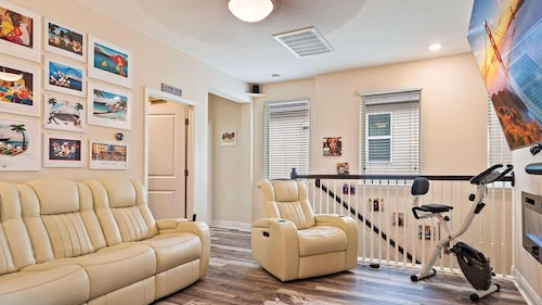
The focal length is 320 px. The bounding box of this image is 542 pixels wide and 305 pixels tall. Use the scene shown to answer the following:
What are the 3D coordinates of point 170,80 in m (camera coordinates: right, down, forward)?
(-1.33, -0.94, 4.26)

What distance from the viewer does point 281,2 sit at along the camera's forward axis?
120 inches

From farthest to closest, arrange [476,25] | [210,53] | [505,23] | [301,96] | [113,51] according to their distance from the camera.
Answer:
1. [301,96]
2. [210,53]
3. [113,51]
4. [476,25]
5. [505,23]

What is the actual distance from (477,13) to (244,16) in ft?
5.64

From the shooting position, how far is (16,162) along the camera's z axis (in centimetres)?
271

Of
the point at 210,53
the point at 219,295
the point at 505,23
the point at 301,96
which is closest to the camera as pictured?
the point at 505,23

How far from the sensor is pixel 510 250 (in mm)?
3811

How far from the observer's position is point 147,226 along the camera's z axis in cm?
335

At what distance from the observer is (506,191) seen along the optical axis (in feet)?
13.1

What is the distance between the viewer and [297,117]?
19.2 ft

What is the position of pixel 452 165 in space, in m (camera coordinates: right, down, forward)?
(2.56, 0.19, 4.51)

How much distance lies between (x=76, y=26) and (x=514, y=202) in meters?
4.80

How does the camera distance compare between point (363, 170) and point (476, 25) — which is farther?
point (363, 170)

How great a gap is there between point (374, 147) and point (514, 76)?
3.11 metres

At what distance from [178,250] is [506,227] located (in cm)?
395

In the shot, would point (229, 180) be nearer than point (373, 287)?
No

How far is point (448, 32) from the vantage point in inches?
148

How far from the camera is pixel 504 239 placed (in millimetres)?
3612

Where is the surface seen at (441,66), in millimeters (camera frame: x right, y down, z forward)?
(2428, -1212, 4610)

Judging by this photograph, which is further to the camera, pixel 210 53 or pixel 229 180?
pixel 229 180

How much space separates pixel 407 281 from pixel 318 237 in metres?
1.03

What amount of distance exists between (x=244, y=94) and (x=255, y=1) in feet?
11.2

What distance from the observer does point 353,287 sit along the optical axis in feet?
10.4
